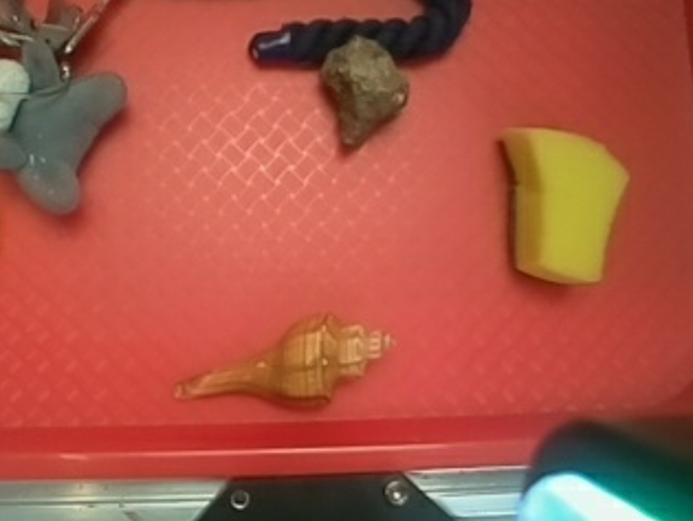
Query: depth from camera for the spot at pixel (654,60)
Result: About 13 in.
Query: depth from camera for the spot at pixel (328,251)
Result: About 12 in.
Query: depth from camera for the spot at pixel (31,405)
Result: About 11 in.
